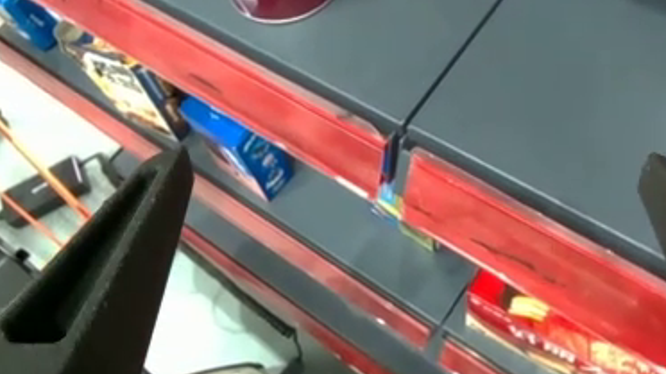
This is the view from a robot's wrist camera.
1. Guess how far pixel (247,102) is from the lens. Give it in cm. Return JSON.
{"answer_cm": 34.3}
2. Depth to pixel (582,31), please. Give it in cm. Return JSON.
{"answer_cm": 29.2}
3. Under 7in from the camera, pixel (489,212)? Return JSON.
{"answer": false}
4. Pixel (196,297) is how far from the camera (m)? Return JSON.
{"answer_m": 1.160}
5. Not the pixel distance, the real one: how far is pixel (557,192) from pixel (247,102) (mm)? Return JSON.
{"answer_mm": 179}
